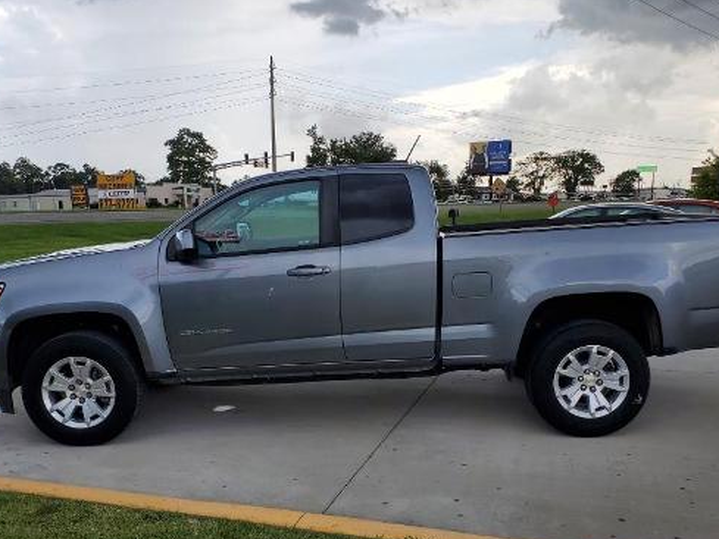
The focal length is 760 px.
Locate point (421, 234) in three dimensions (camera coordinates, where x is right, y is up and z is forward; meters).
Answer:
(0.42, 0.24, 5.21)

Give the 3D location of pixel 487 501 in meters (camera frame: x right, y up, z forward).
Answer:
(0.70, -1.27, 4.11)

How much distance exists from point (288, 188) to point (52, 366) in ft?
6.76

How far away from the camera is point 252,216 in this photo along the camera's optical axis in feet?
17.5

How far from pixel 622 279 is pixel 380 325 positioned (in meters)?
1.63

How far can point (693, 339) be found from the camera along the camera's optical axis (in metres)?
5.16

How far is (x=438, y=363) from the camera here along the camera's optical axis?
17.2 ft

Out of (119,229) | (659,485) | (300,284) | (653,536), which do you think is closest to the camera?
(653,536)

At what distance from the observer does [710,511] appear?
3961 millimetres

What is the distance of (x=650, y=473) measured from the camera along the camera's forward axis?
4.52m

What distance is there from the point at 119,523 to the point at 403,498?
151 centimetres

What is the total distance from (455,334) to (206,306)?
5.60 ft

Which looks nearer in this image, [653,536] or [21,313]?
[653,536]

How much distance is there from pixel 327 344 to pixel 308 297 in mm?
354

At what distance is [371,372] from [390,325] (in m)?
0.36

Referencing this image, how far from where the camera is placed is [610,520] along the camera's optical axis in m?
3.85

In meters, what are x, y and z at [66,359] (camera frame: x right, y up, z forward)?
(-2.02, -0.62, 5.13)

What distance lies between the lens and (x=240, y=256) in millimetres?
5186

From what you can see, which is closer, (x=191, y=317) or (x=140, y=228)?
(x=191, y=317)

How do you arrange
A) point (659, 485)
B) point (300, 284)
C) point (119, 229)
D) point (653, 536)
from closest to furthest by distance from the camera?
point (653, 536) < point (659, 485) < point (300, 284) < point (119, 229)

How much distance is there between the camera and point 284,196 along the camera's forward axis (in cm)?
540

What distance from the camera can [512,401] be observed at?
6.21 meters

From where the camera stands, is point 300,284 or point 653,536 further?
point 300,284
